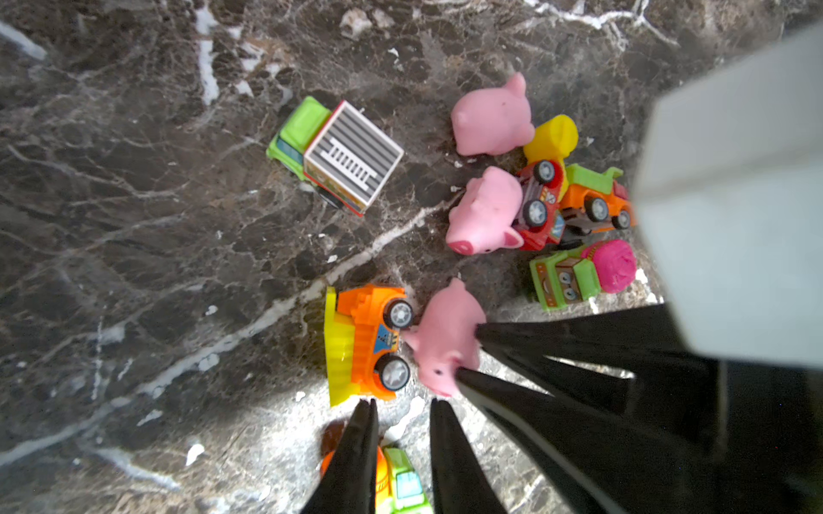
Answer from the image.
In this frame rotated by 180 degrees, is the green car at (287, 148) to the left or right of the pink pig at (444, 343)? right
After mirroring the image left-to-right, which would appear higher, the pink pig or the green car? the green car
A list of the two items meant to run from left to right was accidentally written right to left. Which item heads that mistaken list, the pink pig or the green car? the pink pig
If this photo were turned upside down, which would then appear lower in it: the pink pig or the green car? the green car
